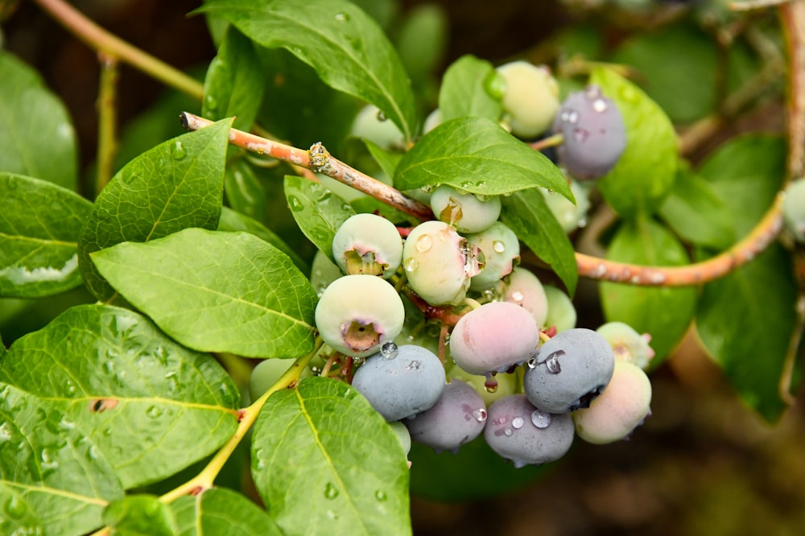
How much is the width of the green leaf at (216, 291)?
Answer:
1.8 centimeters
Checking: how far is the blueberry at (526, 431) from my camera right now?
Answer:
17.6 centimeters
Estimate depth: the blueberry cluster at (472, 337).
Answer:
16.6 centimeters
How far off is the twig at (318, 165) from the blueberry at (526, 431)?
Answer:
5.3 centimeters
What is the longest measurement of the blueberry at (526, 431)?
Answer:
1.4 centimeters
What is the real-world size of the blueberry cluster at (472, 337) at its longest?
Answer:
5.5 centimeters
